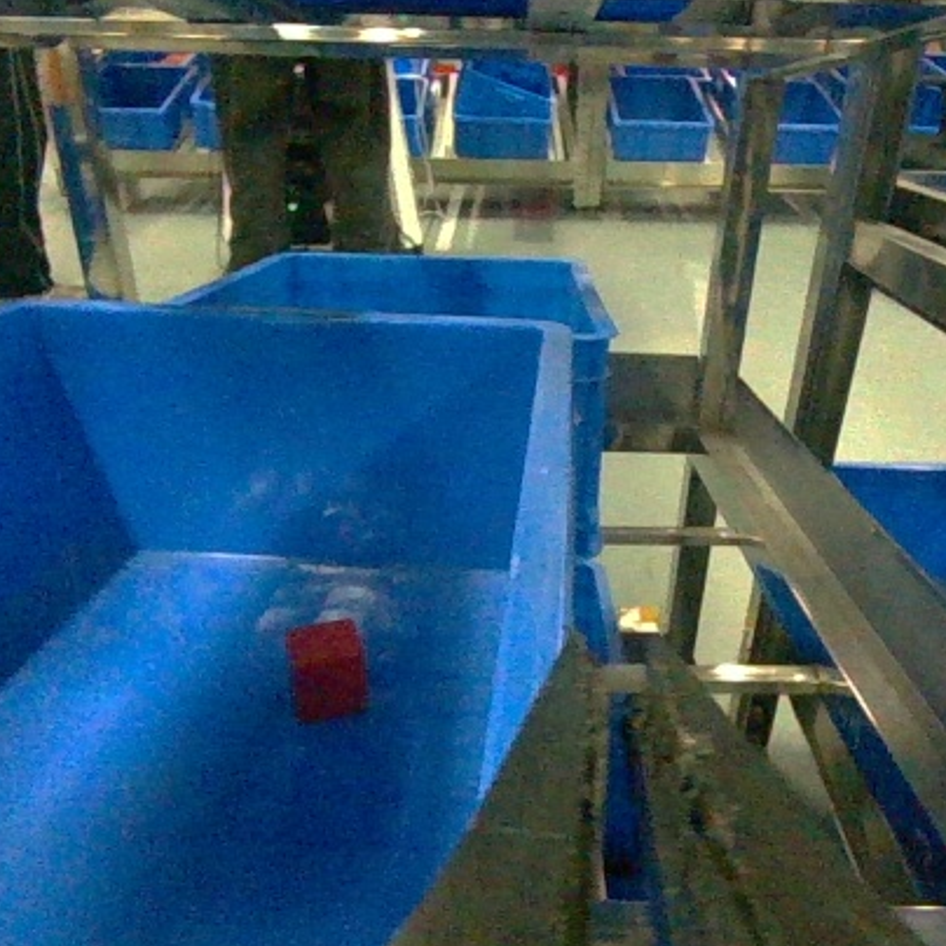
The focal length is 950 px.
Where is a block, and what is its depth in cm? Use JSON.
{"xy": [326, 670], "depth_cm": 47.1}
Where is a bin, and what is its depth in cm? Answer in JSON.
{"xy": [539, 506], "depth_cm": 31.0}
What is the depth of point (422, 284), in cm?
100.6
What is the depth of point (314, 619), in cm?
56.6
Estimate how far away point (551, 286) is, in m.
1.005
